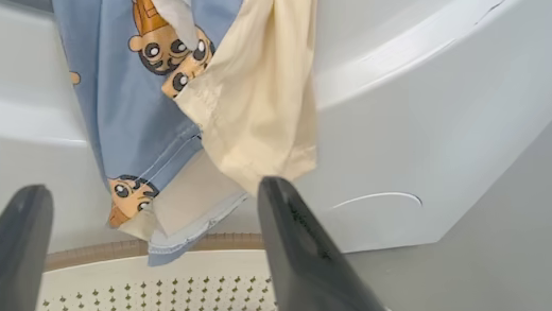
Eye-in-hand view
Input: what depth is the point at (143, 66) at
A. 15.6 centimeters
B. 66.2 centimeters
C. 40.9 centimeters
D. 25.3 centimeters
Output: D
Input: Does the point at (380, 123) lie beyond 20 centimeters of the camera?
A. No
B. Yes
Output: B
Input: Give me the direct distance from the point at (143, 66) to the point at (380, 123).
A. 17.6 centimeters
B. 11.0 centimeters
C. 6.9 centimeters
Output: A
